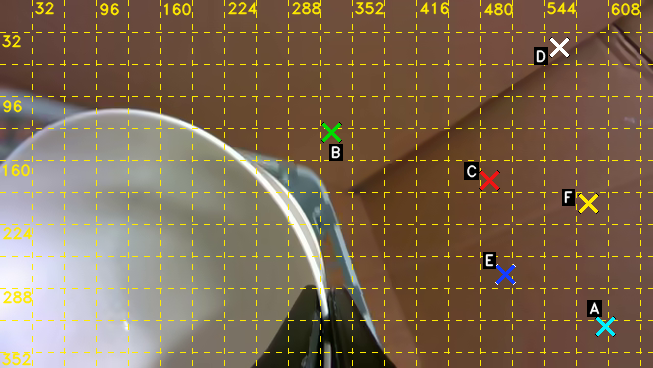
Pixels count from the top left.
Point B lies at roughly 457 mm from the camera.
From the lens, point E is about 502 mm away.
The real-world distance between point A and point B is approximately 438 mm.
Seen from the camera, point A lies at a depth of 425 mm.
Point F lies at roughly 456 mm from the camera.
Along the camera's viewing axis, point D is 461 mm out.
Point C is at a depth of 534 mm.
